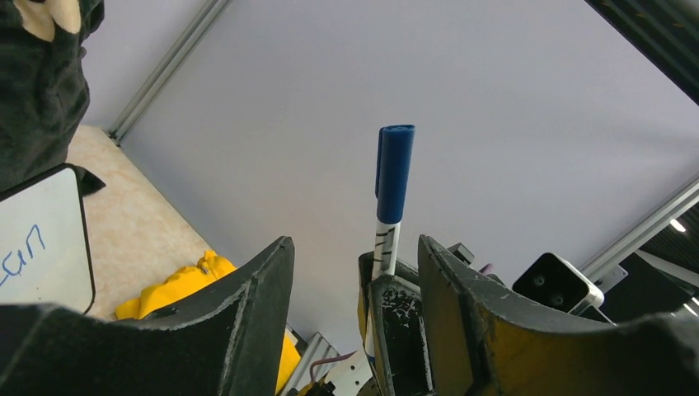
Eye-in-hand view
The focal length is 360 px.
Question: Please compare the surface at [169, 212] and the surface at [11, 249] and say which is nearer to the camera.
Answer: The surface at [11, 249].

Question: I'd like to know the distance between the surface at [327, 195] and the surface at [659, 292].
Answer: Roughly 0.805 metres.

Question: Would the surface at [307, 308] be more than 2.2 metres from the camera in this shot?
Answer: No.

Question: The surface at [659, 292] closer than the surface at [64, 228]?
Answer: No.

Question: What's the camera's distance to the surface at [239, 246]?
Answer: Roughly 0.901 metres.

Question: Where along the depth axis is the surface at [327, 195], counting from the camera?
Answer: Roughly 0.847 metres.

Question: Any idea how far the surface at [11, 249] is from the surface at [64, 228]?
Answer: Roughly 0.075 metres.

